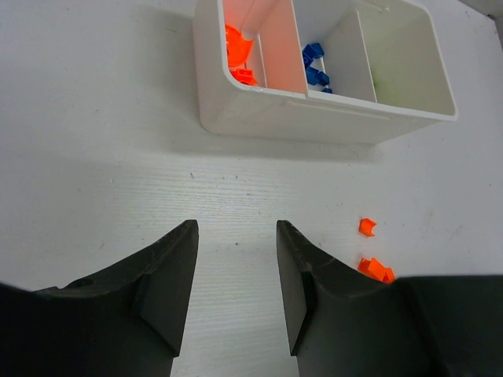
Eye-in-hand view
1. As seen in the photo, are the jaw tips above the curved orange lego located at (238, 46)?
No.
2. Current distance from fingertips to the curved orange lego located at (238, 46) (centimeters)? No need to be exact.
Approx. 23 cm.
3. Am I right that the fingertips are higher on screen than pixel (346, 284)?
Yes.
